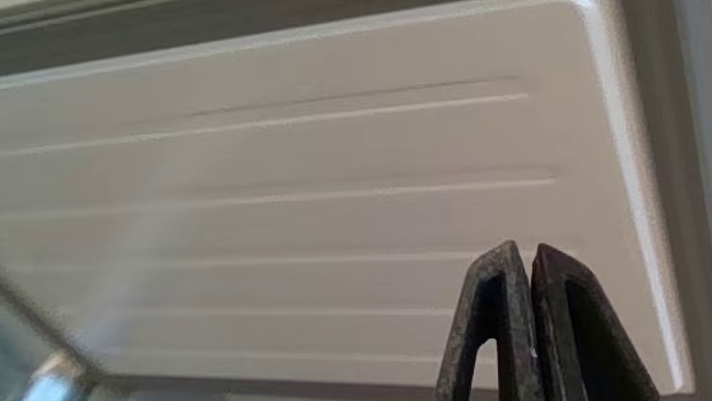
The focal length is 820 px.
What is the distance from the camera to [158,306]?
2.128 feet

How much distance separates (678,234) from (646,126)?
2.89 inches

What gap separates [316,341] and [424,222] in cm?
18.3

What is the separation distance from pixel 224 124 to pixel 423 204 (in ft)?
0.38

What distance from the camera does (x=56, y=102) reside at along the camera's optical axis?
0.50m

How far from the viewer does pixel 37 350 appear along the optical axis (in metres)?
0.77

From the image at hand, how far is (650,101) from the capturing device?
37.2 cm

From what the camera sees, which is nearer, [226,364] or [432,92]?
[432,92]

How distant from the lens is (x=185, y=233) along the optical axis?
1.841 feet

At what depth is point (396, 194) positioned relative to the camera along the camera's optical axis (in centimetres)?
46.2

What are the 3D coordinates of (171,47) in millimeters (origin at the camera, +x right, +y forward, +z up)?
(-92, 448, 77)

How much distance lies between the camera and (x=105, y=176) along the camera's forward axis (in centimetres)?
54.3

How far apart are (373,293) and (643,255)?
0.598ft

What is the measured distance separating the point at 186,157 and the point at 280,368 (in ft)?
0.77

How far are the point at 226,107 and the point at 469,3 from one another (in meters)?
0.15

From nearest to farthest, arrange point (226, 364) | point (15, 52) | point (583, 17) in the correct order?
point (583, 17) → point (15, 52) → point (226, 364)

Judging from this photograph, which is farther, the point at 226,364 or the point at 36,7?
the point at 226,364

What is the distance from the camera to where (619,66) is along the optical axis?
1.190 feet

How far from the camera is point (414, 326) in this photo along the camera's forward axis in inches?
21.69

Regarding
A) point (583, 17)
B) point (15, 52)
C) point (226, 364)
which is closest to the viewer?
point (583, 17)

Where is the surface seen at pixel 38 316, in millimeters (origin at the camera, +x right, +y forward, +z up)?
(-268, 738, -101)

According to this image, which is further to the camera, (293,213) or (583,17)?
(293,213)

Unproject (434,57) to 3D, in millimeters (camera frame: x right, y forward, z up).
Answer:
(37, 388, 65)
